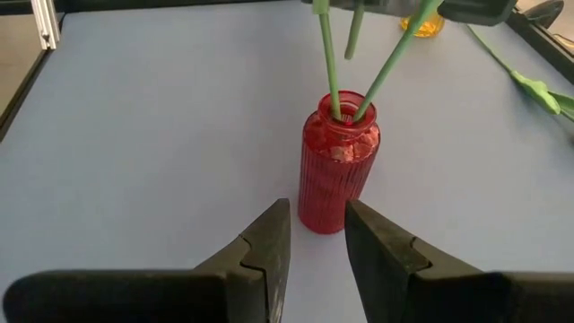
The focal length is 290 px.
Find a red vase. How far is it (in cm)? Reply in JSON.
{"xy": [339, 142], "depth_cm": 17.4}
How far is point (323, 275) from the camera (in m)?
0.243
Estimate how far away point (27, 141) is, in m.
0.322
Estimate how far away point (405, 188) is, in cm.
29.3
